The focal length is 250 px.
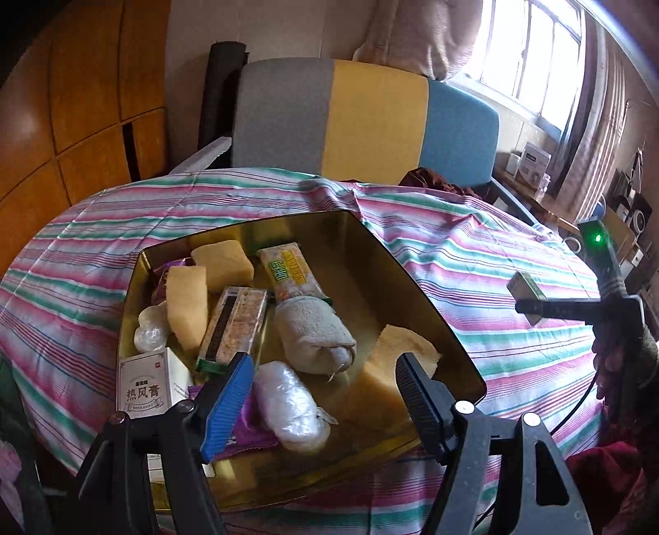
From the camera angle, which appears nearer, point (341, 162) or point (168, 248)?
point (168, 248)

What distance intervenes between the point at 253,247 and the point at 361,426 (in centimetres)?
24.0

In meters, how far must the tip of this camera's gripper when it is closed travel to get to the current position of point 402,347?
0.085

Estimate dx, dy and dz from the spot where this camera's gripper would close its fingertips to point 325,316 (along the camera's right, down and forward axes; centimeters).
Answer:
(0.1, -1.0, 7.9)

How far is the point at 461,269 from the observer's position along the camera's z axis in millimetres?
354

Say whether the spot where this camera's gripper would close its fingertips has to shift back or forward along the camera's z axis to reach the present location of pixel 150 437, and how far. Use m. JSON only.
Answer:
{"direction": "back", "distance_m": 0.073}

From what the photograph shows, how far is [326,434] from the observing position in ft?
0.519

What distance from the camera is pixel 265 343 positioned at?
0.235 m

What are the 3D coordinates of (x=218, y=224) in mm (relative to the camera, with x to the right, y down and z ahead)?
(-166, -98, 366)

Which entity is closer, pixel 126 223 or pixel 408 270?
pixel 408 270

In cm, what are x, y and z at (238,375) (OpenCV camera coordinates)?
(-3.6, 3.7, 9.7)

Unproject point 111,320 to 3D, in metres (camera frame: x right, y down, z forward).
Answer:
(-0.258, 0.041, 0.225)

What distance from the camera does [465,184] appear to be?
902 mm

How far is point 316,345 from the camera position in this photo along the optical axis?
18.7cm

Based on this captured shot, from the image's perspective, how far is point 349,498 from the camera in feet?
0.455

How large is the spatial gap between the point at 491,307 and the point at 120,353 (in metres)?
0.433

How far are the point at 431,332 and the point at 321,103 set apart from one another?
0.915m

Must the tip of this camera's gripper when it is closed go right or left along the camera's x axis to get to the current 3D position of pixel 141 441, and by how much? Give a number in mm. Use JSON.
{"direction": "left", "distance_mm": 61}

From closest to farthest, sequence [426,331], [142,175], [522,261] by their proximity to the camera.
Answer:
1. [426,331]
2. [522,261]
3. [142,175]

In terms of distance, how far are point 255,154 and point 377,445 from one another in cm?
101.6

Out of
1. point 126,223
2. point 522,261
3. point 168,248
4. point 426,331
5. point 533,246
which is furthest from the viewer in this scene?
point 533,246

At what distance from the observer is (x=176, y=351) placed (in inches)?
8.20

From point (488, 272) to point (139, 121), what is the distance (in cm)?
135.2

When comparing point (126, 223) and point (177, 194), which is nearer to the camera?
point (126, 223)

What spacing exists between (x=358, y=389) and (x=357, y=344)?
0.284ft

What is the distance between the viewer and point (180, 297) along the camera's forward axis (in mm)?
193

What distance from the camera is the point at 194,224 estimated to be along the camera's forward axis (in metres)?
0.364
